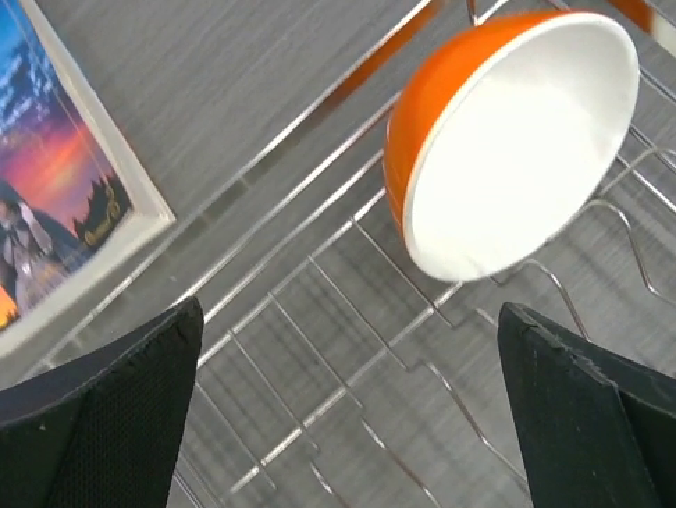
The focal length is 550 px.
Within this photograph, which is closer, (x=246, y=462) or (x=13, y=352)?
(x=246, y=462)

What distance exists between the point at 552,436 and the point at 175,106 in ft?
1.015

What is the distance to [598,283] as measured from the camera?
0.278 m

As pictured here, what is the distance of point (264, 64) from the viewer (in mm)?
338

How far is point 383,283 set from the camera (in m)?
0.304

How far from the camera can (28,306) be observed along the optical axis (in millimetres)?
324

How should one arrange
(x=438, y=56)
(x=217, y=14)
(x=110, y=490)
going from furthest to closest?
1. (x=217, y=14)
2. (x=438, y=56)
3. (x=110, y=490)

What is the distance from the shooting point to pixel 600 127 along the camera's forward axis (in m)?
0.226

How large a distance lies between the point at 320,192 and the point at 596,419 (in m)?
0.245

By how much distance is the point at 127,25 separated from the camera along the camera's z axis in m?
0.365

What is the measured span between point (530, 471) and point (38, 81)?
0.345 m

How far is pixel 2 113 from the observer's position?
1.121ft

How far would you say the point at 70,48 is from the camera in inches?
14.68

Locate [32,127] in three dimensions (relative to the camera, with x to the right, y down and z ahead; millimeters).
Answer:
(-182, -76, 334)

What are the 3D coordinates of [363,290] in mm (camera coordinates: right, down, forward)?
(15, 20, 306)

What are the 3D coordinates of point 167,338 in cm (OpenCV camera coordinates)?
(-3.7, 1.9, 12.3)

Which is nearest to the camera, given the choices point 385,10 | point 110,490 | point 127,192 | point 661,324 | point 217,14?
point 110,490

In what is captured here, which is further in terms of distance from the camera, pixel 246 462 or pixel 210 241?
pixel 210 241

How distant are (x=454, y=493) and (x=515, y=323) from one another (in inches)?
7.29

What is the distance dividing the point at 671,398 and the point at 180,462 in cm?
29.4

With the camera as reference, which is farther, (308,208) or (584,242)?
(308,208)

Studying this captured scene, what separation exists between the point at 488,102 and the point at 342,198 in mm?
123

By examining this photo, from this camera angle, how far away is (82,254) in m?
0.315
